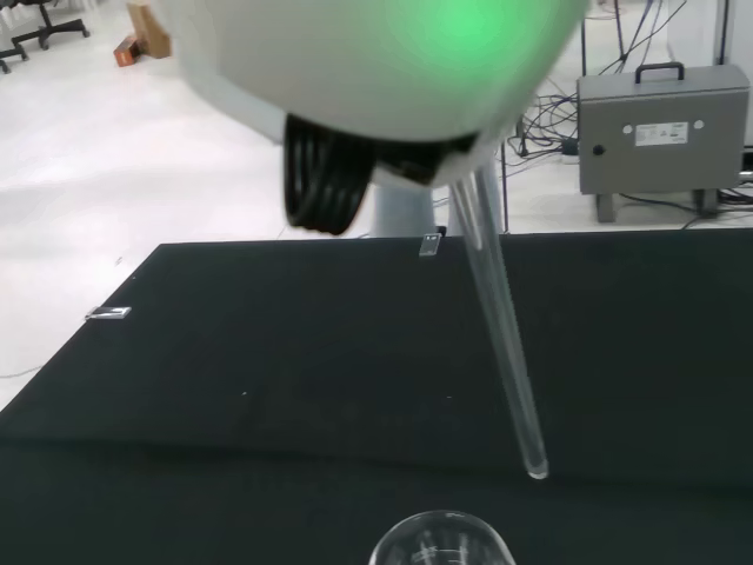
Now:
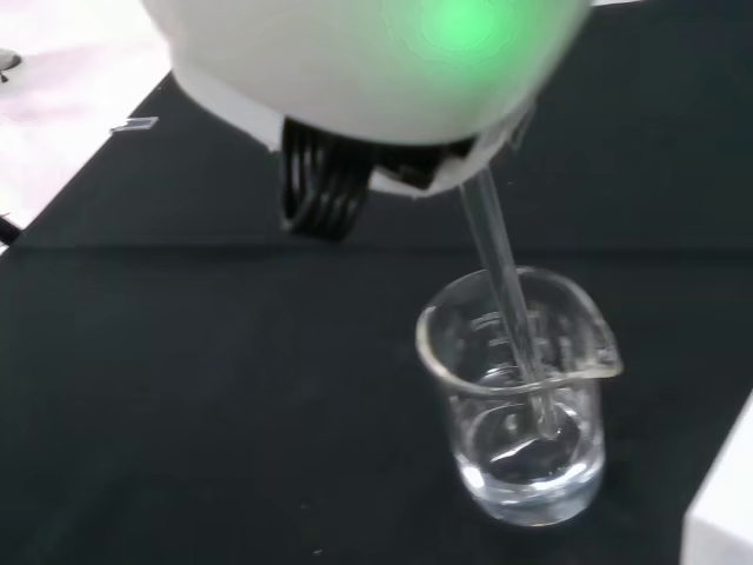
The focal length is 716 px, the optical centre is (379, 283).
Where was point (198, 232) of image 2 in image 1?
[163, 430]
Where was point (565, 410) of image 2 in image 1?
out of view
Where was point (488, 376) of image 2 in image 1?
out of view
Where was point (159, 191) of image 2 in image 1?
[127, 385]
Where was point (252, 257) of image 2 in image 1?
[213, 458]
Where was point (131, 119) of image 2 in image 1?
[104, 308]
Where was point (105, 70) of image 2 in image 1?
[61, 214]
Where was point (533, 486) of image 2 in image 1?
out of view
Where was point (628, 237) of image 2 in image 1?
[544, 458]
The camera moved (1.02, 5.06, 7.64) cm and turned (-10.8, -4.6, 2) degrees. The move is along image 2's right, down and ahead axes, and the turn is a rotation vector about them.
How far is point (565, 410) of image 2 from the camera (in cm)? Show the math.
Match in image 1: out of view, so can't triangulate
Depth ≈ 28.9 cm
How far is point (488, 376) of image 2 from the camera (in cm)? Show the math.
Match in image 1: out of view, so can't triangulate
Depth ≈ 33.0 cm
